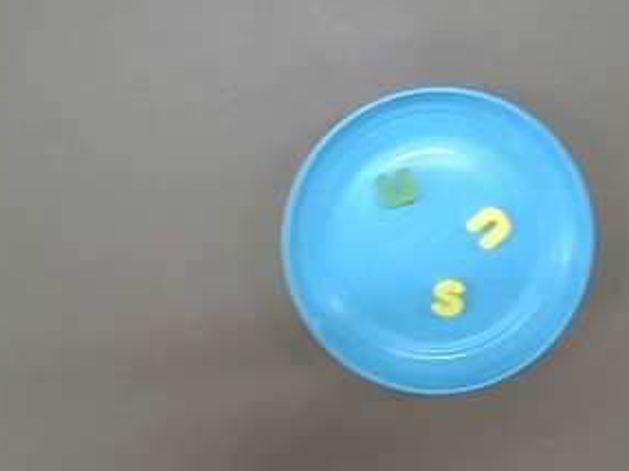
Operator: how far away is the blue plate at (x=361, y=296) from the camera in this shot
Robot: 56 cm
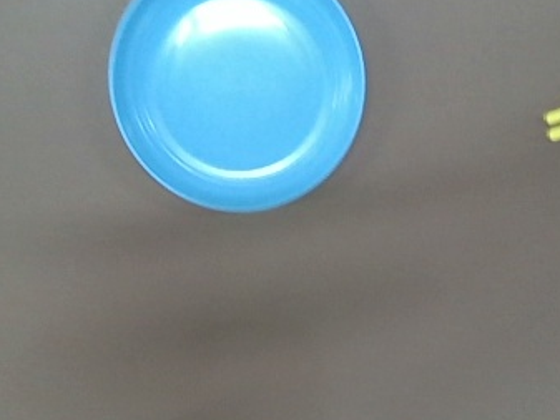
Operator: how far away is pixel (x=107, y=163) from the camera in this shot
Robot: 54 cm
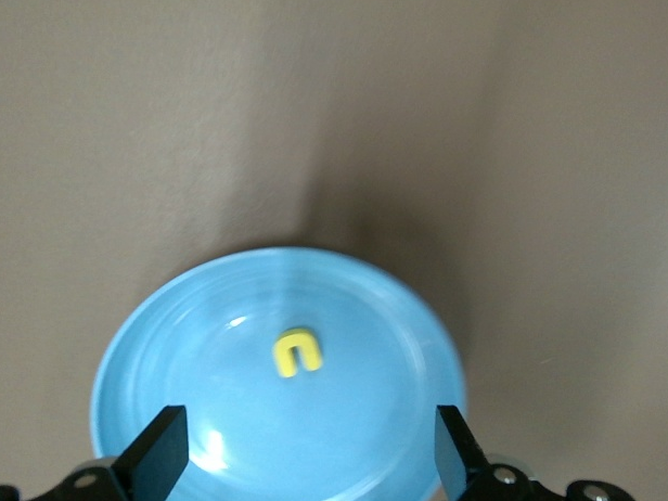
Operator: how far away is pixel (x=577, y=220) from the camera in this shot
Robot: 24 cm
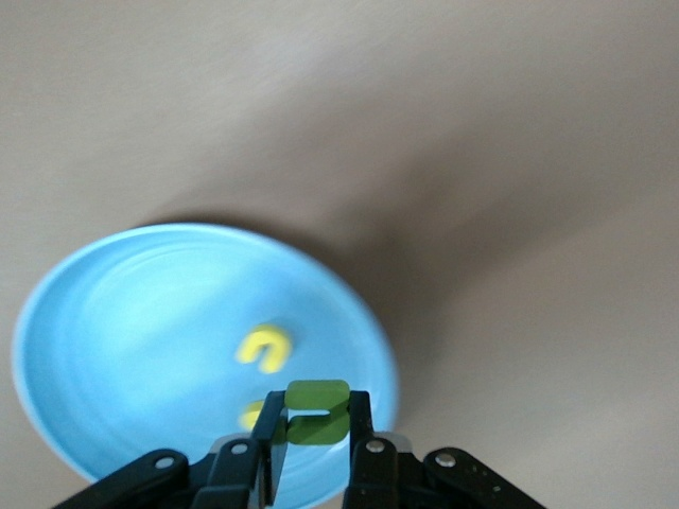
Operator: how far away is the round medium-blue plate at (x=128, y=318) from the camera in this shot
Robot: 22 cm
